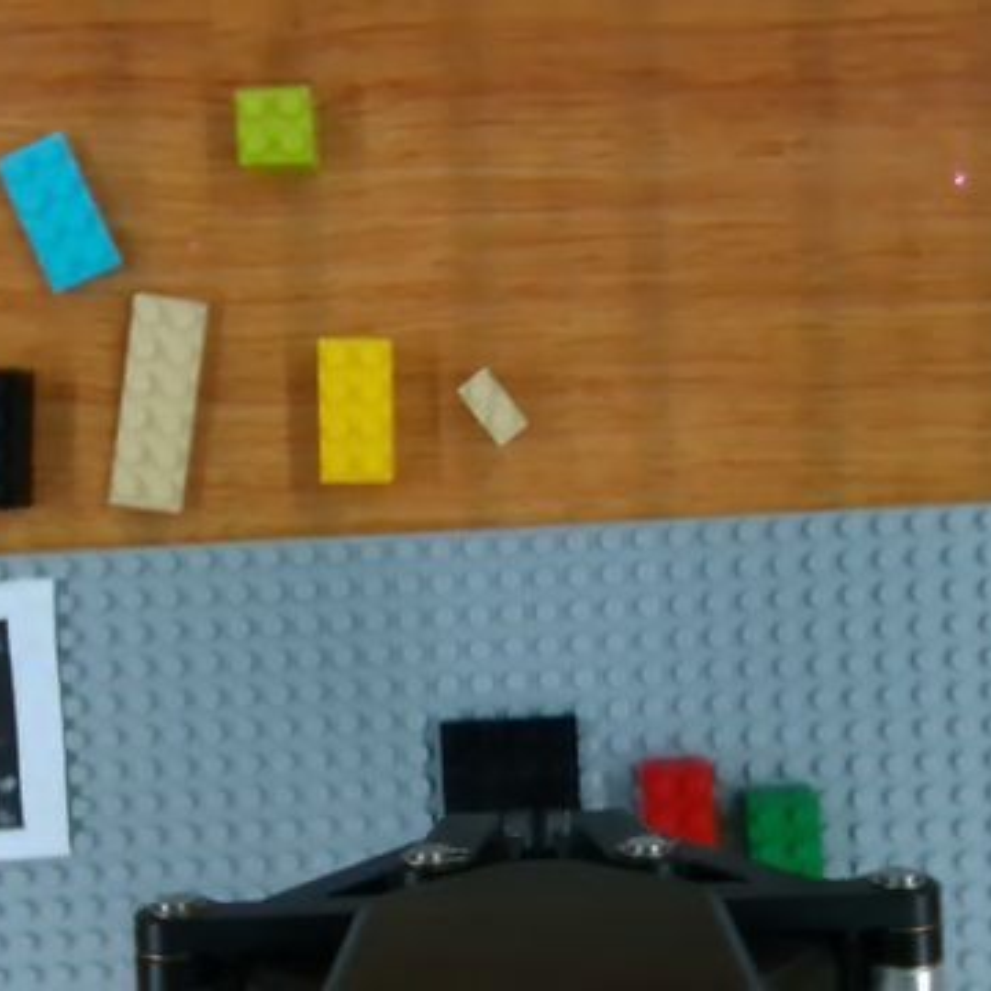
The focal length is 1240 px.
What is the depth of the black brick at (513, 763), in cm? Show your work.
Actual size: about 3.1 cm
Opposite edges: (443, 767), (577, 761)
Apparent size = sqrt((577 - 443)^2 + (767 - 761)^2) = 134 px
Depth = focal length * actual size / apparent size = 1240 * 3.1 / 134 = 28.7 cm
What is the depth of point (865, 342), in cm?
28.7
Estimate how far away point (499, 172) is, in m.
0.285
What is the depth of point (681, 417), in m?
0.288
